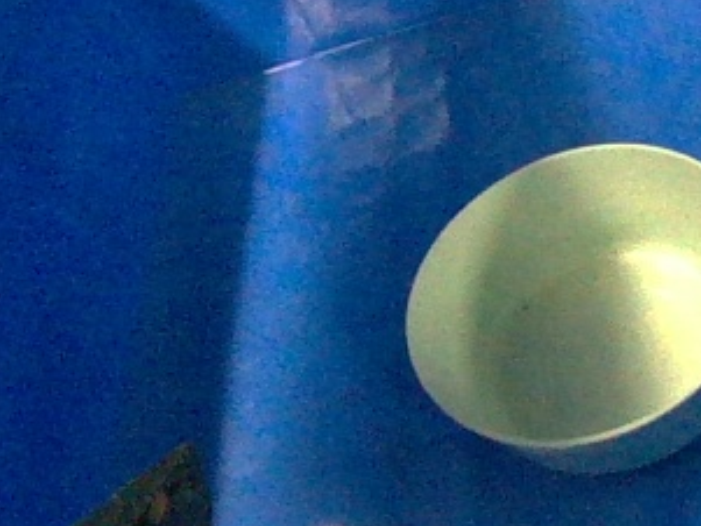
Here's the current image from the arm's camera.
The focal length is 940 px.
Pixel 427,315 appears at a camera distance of 322mm.
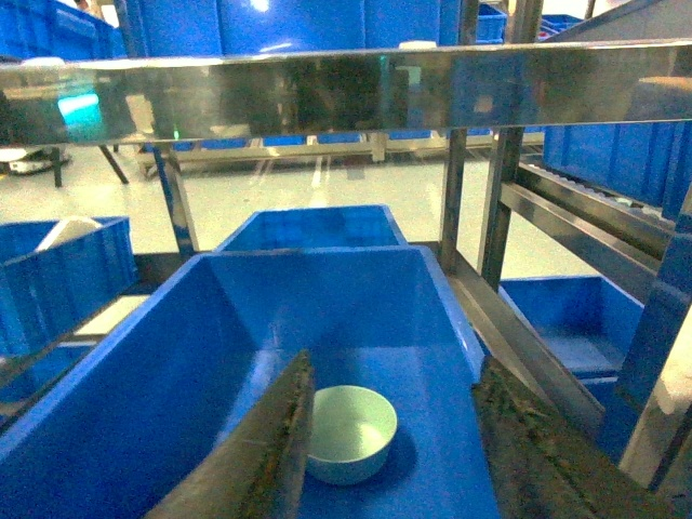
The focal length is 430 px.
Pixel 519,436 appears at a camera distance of 76mm.
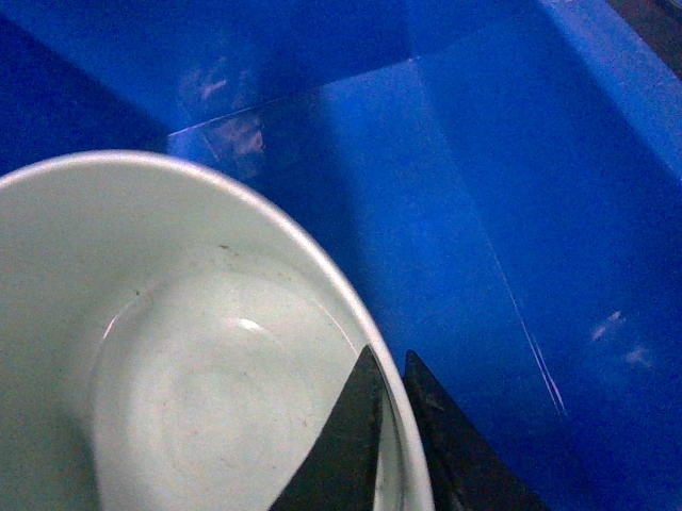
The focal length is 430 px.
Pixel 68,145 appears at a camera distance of 368mm.
